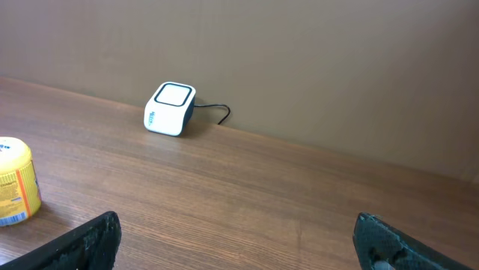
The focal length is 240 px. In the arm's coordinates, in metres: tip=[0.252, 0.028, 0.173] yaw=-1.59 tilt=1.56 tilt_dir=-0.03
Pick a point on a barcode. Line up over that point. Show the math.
Barcode: at (19, 217)
Going straight down, the gripper lands: below the image
Error right in the image ≈ -0.227 m
Error up in the image ≈ 0.141 m
Image right, in the arm's axes = (cos(yaw), sin(yaw)) = (cos(-1.59), sin(-1.59)) = (-0.019, -1.000)
Image up, in the arm's axes = (-sin(yaw), cos(yaw)) = (1.000, -0.019)
Move = error right × image right + error up × image up = -0.227 × (-0.019, -1.000) + 0.141 × (1.000, -0.019) = (0.145, 0.224) m
Goal = tip + move = (0.252, 0.028) + (0.145, 0.224) = (0.397, 0.252) m
Length of the move = √(0.145² + 0.224²) = 0.267 m
Lined up before moving (within 0.02 m)? 0.267 ≥ 0.02, so no
